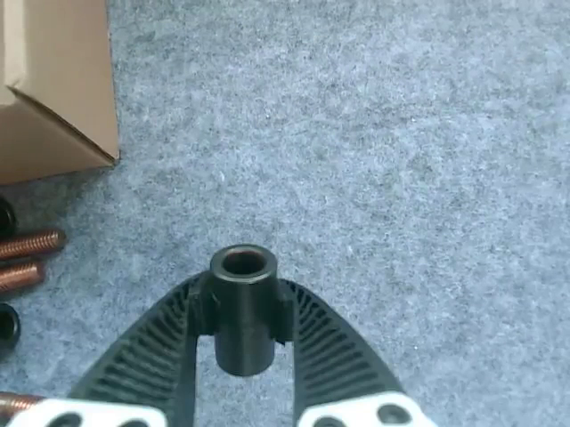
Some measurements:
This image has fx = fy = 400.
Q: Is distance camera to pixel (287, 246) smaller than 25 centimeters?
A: yes
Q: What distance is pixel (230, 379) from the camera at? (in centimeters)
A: Maybe 16.4 centimeters.
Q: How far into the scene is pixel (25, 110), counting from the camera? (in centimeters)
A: Pixel (25, 110) sits about 12.7 centimeters away.
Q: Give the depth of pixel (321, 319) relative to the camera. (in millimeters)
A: Its depth is about 104 millimeters.
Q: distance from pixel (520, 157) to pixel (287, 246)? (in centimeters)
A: The distance is about 10.9 centimeters.
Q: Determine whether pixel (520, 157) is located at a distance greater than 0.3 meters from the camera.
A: no
